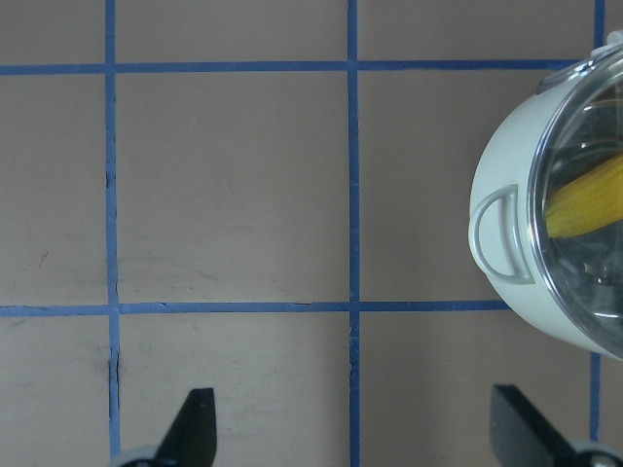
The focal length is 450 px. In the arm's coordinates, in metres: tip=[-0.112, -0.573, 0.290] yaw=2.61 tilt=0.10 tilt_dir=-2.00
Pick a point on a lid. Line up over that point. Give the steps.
Lid: pixel (576, 172)
Spot straight below the gripper: (330, 292)
Gap right in the image ≈ 0.211 m
Gap up in the image ≈ 0.110 m
Image right, in the arm's axes = (cos(yaw), sin(yaw)) = (cos(2.61), sin(2.61)) = (-0.862, 0.507)
Image up, in the arm's axes = (-sin(yaw), cos(yaw)) = (-0.507, -0.862)
Move = gap right × image right + gap up × image up = 0.211 × (-0.862, 0.507) + 0.110 × (-0.507, -0.862) = (-0.238, 0.012) m
Goal = tip + move = (-0.112, -0.573) + (-0.238, 0.012) = (-0.350, -0.561) m
Length of the move = √((-0.238)² + 0.012²) = 0.238 m
Lined up to begin with (within 0.02 m)? 0.238 ≥ 0.02, so no
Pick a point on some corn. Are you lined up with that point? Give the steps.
Corn: pixel (587, 204)
Spot straight below the gripper: (330, 292)
Gap right in the image ≈ 0.203 m
Gap up in the image ≈ 0.080 m
Image right, in the arm's axes = (cos(yaw), sin(yaw)) = (cos(2.61), sin(2.61)) = (-0.862, 0.507)
Image up, in the arm's axes = (-sin(yaw), cos(yaw)) = (-0.507, -0.862)
Move = gap right × image right + gap up × image up = 0.203 × (-0.862, 0.507) + 0.080 × (-0.507, -0.862) = (-0.216, 0.034) m
Goal = tip + move = (-0.112, -0.573) + (-0.216, 0.034) = (-0.328, -0.539) m
Length of the move = √((-0.216)² + 0.034²) = 0.219 m
Lined up (within 0.02 m)? 0.219 ≥ 0.02, so no
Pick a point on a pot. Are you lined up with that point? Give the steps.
Pot: pixel (539, 257)
Spot straight below the gripper: (330, 292)
Gap right in the image ≈ 0.140 m
Gap up in the image ≈ 0.042 m
Image right, in the arm's axes = (cos(yaw), sin(yaw)) = (cos(2.61), sin(2.61)) = (-0.862, 0.507)
Image up, in the arm's axes = (-sin(yaw), cos(yaw)) = (-0.507, -0.862)
Move = gap right × image right + gap up × image up = 0.140 × (-0.862, 0.507) + 0.042 × (-0.507, -0.862) = (-0.142, 0.035) m
Goal = tip + move = (-0.112, -0.573) + (-0.142, 0.035) = (-0.254, -0.538) m
Length of the move = √((-0.142)² + 0.035²) = 0.146 m
Lined up (within 0.02 m)? 0.146 ≥ 0.02, so no
